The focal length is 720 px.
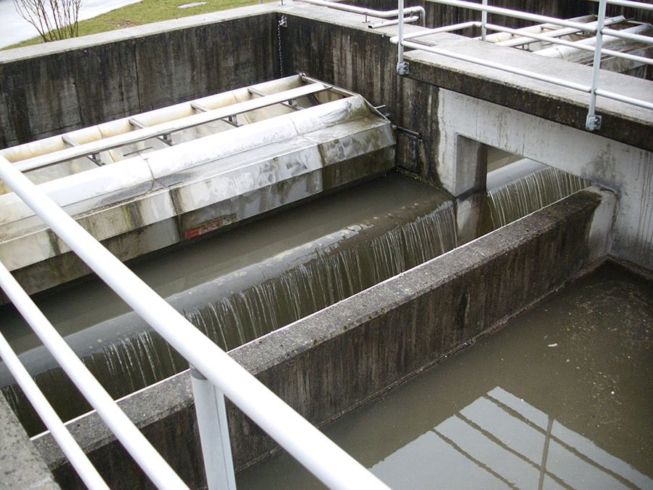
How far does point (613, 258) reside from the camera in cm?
664

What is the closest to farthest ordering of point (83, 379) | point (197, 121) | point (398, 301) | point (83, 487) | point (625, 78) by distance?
point (83, 379)
point (83, 487)
point (398, 301)
point (625, 78)
point (197, 121)

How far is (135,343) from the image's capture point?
5823mm

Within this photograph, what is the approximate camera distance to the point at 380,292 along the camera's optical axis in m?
5.13

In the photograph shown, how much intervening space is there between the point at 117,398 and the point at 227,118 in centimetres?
344

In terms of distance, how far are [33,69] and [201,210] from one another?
2.53m

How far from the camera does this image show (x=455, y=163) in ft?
25.5

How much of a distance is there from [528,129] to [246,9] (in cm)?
424

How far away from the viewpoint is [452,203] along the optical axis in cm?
787

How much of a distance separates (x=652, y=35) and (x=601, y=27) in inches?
268

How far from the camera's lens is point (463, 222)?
8.00 m

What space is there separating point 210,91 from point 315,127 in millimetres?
1937

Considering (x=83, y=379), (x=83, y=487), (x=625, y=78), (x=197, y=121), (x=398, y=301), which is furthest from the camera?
(x=197, y=121)

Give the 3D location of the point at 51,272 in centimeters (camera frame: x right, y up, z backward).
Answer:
(-237, -23, -624)

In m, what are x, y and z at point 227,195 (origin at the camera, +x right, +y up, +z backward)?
(-0.95, 0.47, -6.93)

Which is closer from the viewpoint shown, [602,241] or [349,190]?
[602,241]

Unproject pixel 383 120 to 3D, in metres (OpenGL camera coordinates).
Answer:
(0.64, 1.40, -8.13)

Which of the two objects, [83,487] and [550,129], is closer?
[83,487]

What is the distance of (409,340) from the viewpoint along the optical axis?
5.27 meters

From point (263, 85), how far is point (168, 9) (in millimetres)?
7364

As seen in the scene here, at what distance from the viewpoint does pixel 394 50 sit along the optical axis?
7856 millimetres

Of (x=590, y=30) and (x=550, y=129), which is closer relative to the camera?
(x=590, y=30)

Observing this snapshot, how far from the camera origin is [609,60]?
29.3 ft
